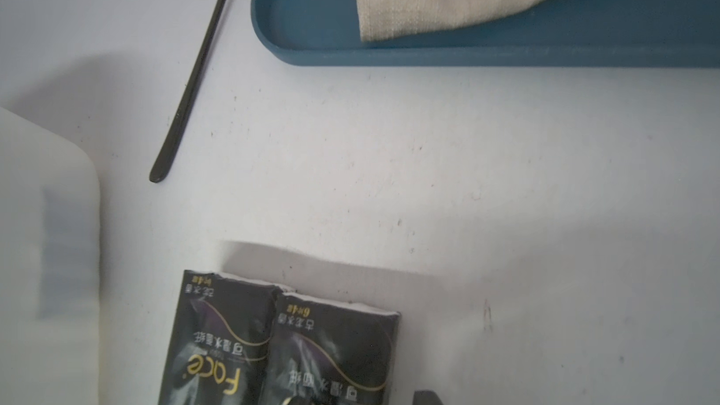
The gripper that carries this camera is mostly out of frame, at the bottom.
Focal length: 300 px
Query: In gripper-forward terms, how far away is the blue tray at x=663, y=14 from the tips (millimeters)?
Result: 61 millimeters.
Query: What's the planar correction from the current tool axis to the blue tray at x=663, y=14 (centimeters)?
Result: Right 10.8 centimeters, up 10.5 centimeters.
